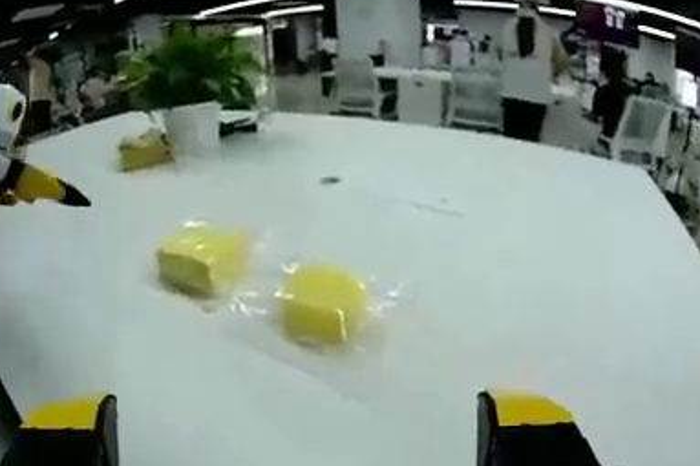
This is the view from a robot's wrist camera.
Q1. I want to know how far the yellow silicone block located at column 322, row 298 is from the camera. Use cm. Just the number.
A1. 32.8

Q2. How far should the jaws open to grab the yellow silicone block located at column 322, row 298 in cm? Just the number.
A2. 7.4

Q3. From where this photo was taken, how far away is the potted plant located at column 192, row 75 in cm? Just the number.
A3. 84.4

